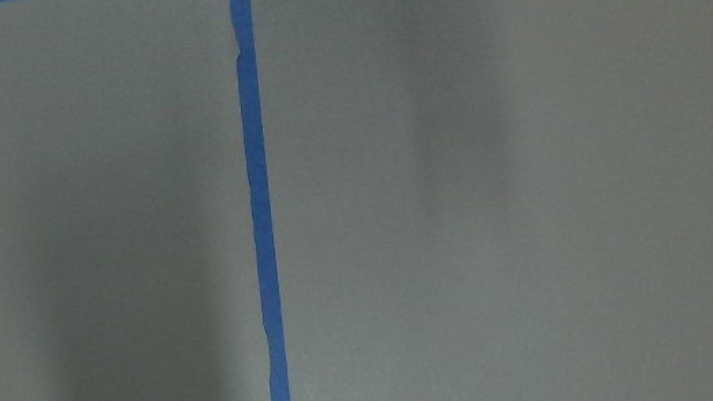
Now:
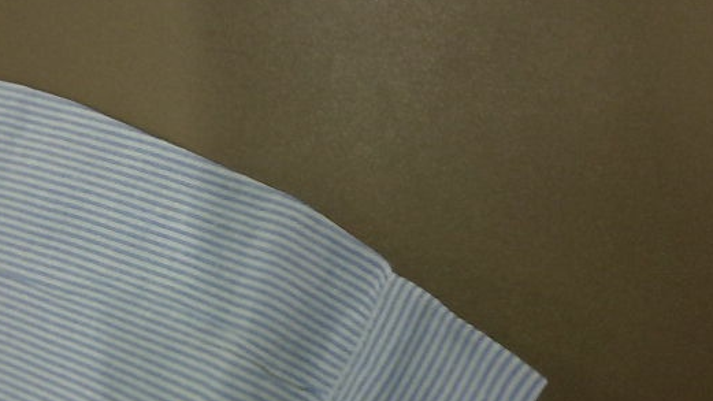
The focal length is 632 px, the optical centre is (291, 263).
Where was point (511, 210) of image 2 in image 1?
out of view
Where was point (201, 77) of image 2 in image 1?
out of view
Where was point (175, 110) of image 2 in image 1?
out of view
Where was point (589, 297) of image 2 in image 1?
out of view
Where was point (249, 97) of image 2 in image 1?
out of view
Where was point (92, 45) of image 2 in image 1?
out of view
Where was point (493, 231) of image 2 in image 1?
out of view
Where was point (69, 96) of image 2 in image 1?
out of view
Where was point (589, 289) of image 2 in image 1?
out of view
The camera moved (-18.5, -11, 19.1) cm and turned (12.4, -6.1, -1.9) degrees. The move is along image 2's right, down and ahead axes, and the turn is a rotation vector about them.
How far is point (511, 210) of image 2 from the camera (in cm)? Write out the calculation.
In image 1: out of view, so can't triangulate
Estimated depth ≈ 16.2 cm
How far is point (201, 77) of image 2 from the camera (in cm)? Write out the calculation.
In image 1: out of view, so can't triangulate
Estimated depth ≈ 18.0 cm
